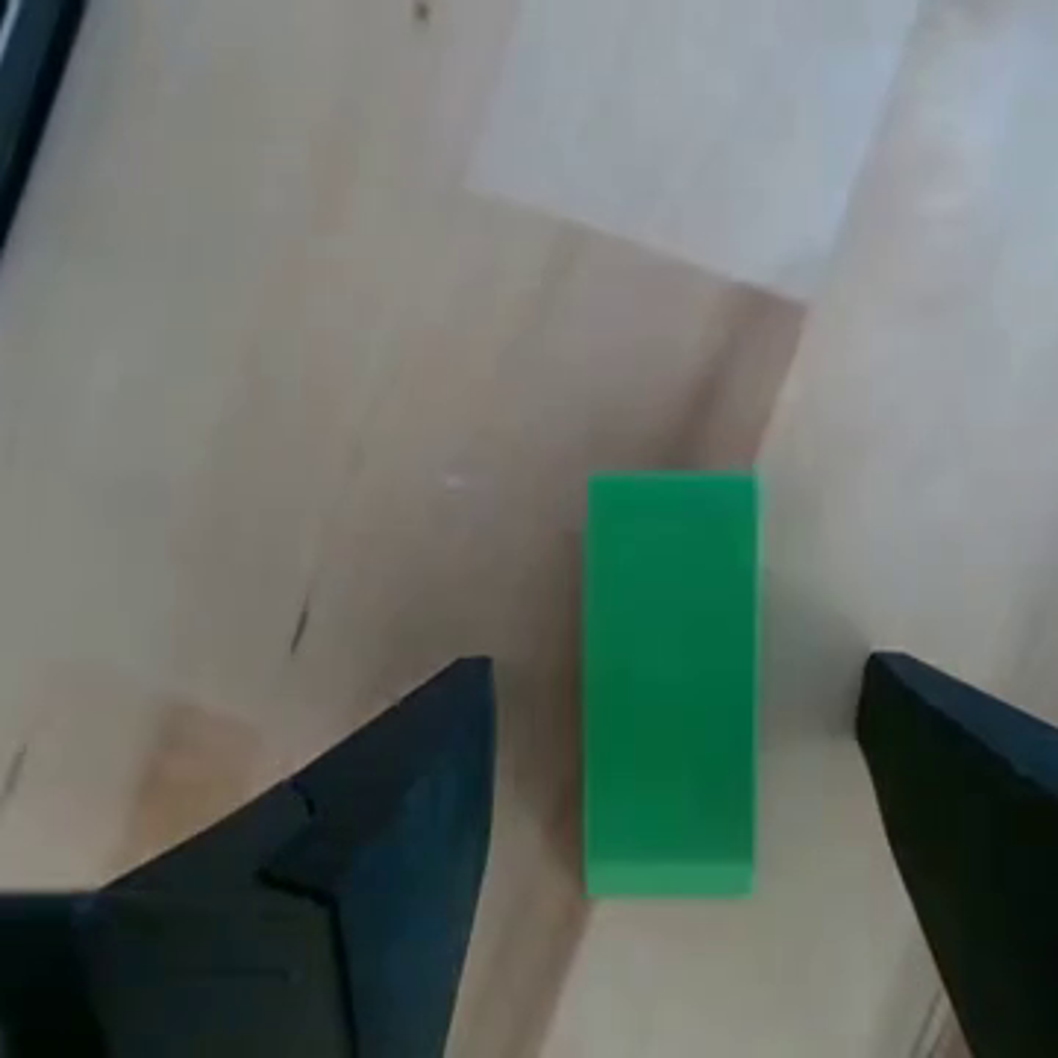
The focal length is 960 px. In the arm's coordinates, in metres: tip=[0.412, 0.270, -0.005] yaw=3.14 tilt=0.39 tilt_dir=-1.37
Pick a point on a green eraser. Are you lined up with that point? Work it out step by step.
Green eraser: at (674, 683)
Where the gripper would land: (695, 696)
Gap right in the image ≈ -0.002 m
Gap up in the image ≈ 0.002 m
Image right, in the arm's axes = (cos(yaw), sin(yaw)) = (cos(3.14), sin(3.14)) = (-1.000, 0.002)
Image up, in the arm's axes = (-sin(yaw), cos(yaw)) = (-0.002, -1.000)
Move = gap right × image right + gap up × image up = -0.002 × (-1.000, 0.002) + 0.002 × (-0.002, -1.000) = (0.002, -0.002) m
Goal = tip + move = (0.412, 0.270) + (0.002, -0.002) = (0.414, 0.268) m
Length of the move = √(0.002² + (-0.002)²) = 0.003 m
Lined up (within 0.02 m)? 0.003 < 0.02, so yes
